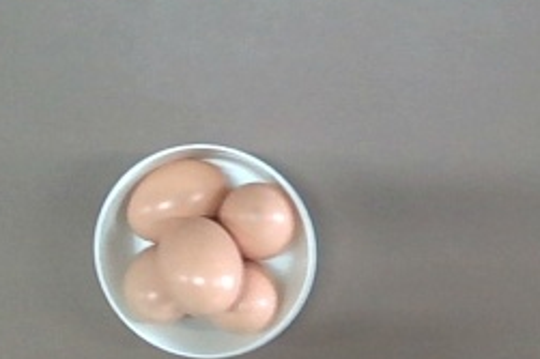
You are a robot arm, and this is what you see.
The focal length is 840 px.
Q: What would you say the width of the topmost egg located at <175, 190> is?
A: Approximately 31 mm
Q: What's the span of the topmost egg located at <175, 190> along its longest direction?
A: Approximately 57 mm
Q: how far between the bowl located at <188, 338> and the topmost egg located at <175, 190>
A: Approximately 84 mm
